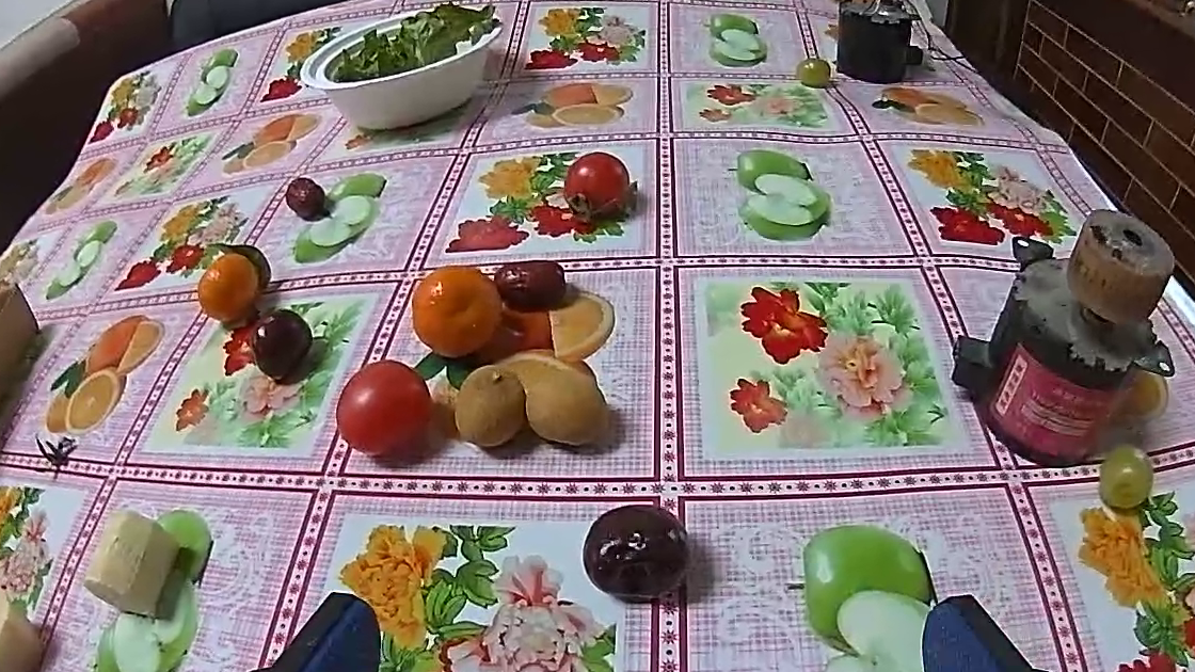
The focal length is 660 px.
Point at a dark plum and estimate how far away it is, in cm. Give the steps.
Position in the image: (634, 554)
Opposite edges: (583, 553), (688, 553)
Size in pixels = 688 − 583 = 105 px
Physical size ≈ 2.9 cm
Distance from the camera = focal length × physical size ÷ size in pixels = 660 × 2.9 ÷ 105 = 18.2 cm
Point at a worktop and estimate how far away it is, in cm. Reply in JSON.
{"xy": [845, 424], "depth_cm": 23.0}
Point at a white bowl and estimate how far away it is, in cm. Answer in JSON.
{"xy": [408, 88], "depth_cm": 36.5}
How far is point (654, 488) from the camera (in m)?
0.215
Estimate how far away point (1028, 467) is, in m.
0.212
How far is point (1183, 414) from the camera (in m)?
0.210
